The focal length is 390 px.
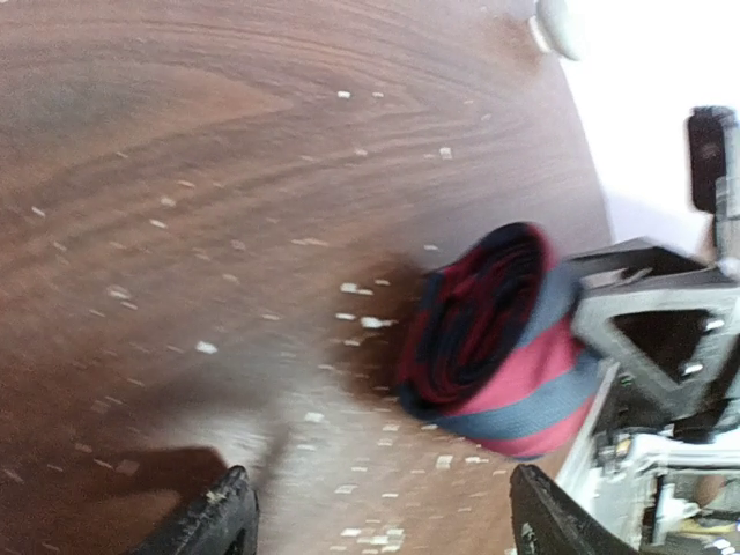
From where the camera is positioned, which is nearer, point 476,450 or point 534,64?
point 476,450

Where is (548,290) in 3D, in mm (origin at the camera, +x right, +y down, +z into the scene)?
(55, 1, 120)

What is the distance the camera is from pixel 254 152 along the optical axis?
11.3 cm

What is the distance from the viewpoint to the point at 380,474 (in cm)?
13.5

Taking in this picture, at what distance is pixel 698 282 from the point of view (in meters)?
0.12

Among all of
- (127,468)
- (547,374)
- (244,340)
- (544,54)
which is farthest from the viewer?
(544,54)

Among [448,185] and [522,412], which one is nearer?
[522,412]

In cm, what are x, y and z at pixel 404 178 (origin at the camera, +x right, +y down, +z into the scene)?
(1.0, -4.7, 16.3)

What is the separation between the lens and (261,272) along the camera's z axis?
112 mm

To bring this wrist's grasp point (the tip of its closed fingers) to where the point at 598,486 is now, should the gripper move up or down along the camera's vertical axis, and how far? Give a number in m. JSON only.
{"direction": "down", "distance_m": 0.165}

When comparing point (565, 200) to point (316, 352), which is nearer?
point (316, 352)

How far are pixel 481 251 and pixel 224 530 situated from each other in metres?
0.13

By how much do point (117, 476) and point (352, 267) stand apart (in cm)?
10.0

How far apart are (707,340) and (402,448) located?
5.32 inches

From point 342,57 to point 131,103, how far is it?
3.65 inches

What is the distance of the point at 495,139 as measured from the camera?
0.23 metres

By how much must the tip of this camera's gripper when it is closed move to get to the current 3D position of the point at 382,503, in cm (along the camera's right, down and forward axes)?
(0.0, 3.0, 4.0)

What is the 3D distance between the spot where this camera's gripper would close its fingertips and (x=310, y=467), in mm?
32

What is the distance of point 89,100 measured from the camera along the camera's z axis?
0.08m

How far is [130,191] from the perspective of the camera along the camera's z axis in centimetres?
8.5

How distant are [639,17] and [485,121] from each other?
0.45m

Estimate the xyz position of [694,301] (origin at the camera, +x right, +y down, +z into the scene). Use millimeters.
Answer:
(122, 5, 117)

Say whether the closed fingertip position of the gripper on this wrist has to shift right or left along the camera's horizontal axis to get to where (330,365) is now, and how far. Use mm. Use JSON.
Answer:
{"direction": "left", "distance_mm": 18}

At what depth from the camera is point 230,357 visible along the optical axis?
0.10 m

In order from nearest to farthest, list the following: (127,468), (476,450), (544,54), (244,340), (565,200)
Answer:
(127,468), (244,340), (476,450), (565,200), (544,54)

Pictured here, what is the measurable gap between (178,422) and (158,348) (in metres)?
0.02

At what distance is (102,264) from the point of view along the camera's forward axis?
0.259 feet
